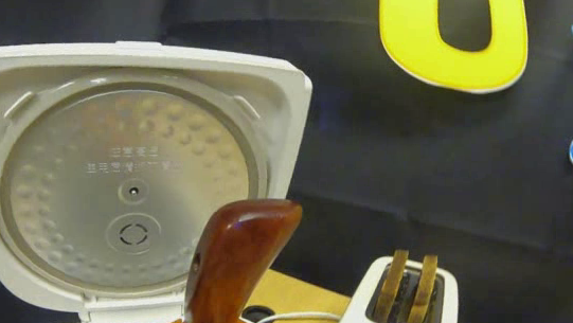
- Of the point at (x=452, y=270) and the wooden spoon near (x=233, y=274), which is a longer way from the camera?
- That's the point at (x=452, y=270).
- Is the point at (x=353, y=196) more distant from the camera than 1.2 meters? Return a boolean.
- false
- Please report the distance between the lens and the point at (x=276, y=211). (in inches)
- Approximately 3.6 inches.
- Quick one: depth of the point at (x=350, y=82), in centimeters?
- Estimated at 60.8 centimeters.
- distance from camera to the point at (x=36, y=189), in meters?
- Roughly 0.159 meters.
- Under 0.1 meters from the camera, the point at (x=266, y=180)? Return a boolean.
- false
